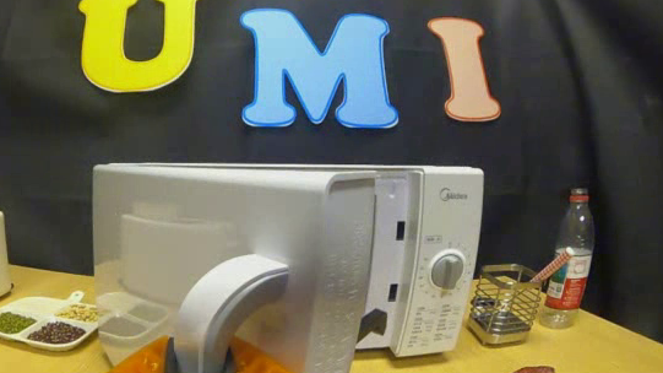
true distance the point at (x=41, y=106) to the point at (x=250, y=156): 51 cm
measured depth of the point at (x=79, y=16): 75 cm
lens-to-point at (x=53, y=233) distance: 73 cm
